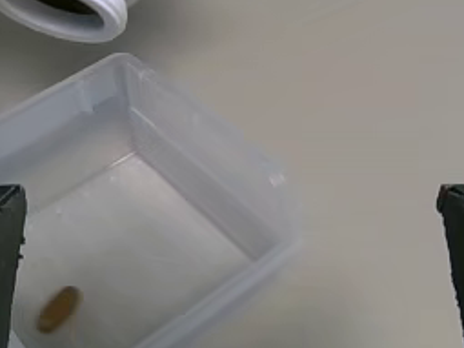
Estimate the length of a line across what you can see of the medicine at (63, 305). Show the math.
Real size ≈ 2.0 cm
Edge pixels: (39, 330), (79, 290)
Size in pixels = √((79 - 39)² + (330 - 290)²) = 57 px
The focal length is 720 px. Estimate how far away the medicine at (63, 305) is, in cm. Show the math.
Distance from the camera = focal length × real size / size in pixels = 720 × 2.0 / 57 = 25.3 cm
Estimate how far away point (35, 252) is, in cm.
27.7
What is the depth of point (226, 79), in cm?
33.0
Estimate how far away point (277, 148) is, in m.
0.293
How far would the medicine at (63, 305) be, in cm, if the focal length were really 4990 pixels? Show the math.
Distance from the camera = focal length × real size / size in pixels = 4990 × 2.0 / 57 = 175.1 cm
